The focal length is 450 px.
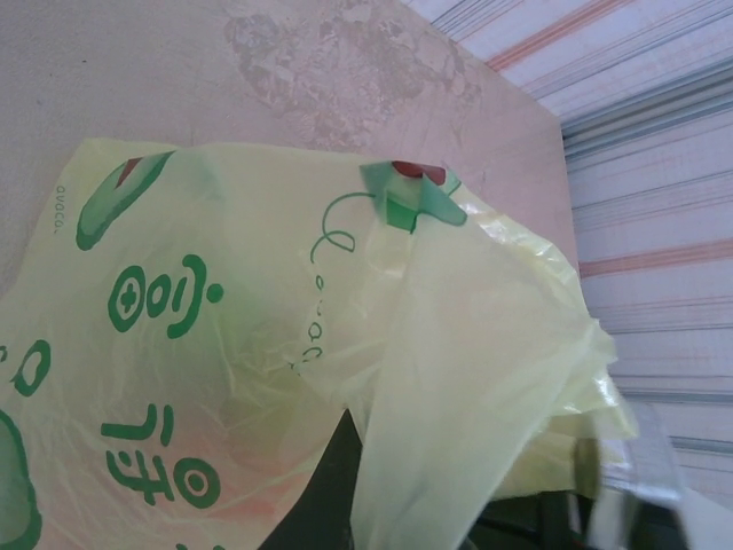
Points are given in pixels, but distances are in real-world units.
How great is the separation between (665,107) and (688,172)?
0.116 metres

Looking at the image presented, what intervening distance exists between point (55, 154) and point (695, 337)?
2.734 ft

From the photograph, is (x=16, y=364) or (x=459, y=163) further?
(x=459, y=163)

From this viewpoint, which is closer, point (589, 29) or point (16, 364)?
point (16, 364)

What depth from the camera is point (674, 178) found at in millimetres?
717

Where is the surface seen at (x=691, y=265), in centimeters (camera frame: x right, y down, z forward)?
(51.8, -1.1, 69.5)

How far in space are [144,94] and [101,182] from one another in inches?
3.40

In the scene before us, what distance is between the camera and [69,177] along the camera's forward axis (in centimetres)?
24.5

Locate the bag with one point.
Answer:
(481,345)

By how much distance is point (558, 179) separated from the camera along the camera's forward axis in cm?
76.2

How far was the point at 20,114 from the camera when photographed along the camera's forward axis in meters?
0.239

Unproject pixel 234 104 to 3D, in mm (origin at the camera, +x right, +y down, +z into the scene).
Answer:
(-96, -126, 335)

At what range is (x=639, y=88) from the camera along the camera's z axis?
71.7 centimetres

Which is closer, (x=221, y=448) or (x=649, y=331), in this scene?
(x=221, y=448)

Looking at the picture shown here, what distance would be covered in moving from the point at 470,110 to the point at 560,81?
0.706 feet

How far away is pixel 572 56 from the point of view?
2.066 feet

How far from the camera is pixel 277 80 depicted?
36.7cm

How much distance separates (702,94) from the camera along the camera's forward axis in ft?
2.256
